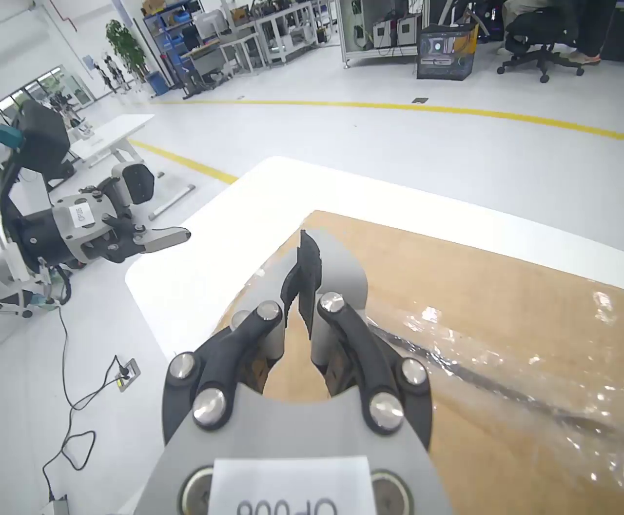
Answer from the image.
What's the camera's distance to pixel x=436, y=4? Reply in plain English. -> About 6.7 feet.
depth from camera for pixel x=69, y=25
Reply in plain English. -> Its depth is about 13.5 feet.
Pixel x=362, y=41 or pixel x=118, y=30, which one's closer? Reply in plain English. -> Pretty sure it's pixel x=362, y=41.
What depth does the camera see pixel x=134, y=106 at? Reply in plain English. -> 15.7 feet, roughly.
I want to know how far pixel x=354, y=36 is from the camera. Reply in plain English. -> Depth: 9.0 feet.
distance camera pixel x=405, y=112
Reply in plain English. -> Depth: 6.3 feet.
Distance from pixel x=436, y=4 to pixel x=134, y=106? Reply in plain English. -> Around 18.5 feet, point to point.
